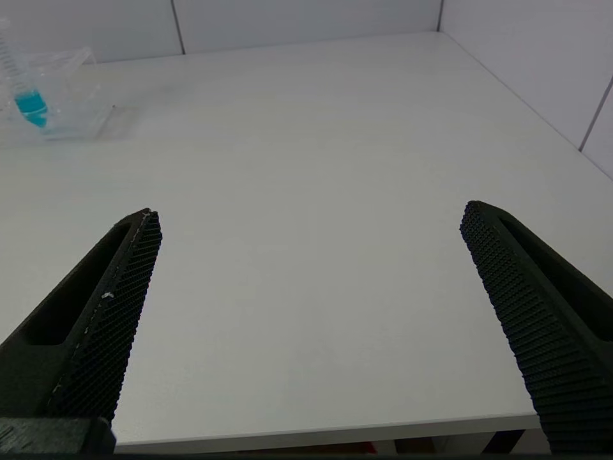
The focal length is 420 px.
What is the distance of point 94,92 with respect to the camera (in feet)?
1.568

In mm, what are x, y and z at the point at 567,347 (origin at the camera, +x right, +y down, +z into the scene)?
(48, 22, 79)

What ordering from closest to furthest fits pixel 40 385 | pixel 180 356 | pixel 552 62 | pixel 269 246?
pixel 40 385
pixel 180 356
pixel 269 246
pixel 552 62

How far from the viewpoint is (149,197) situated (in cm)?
38.7

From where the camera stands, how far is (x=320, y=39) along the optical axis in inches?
27.21

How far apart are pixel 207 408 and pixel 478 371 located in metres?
0.161

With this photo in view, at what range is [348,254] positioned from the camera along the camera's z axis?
32.3 cm

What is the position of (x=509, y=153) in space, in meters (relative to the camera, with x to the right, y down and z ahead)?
(0.197, -0.075, 0.420)

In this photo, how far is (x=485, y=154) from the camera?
0.422m

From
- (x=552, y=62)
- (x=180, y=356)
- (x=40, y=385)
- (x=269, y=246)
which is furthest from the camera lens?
(x=552, y=62)

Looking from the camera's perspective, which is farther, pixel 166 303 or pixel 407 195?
pixel 407 195

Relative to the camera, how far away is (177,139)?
18.36 inches

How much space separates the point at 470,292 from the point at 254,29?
0.562m

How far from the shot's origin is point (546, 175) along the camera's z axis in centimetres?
38.9

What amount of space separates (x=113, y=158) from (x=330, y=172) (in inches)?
9.32

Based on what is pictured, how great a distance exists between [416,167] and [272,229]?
0.159 m

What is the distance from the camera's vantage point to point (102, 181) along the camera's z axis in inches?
15.99

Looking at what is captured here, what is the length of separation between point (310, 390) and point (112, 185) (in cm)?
28.6

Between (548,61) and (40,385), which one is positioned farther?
(548,61)

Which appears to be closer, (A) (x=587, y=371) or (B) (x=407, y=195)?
(A) (x=587, y=371)

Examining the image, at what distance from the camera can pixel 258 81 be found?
1.900 ft

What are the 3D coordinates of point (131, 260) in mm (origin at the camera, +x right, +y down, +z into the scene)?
(-42, 7, 97)

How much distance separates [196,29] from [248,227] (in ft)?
1.520
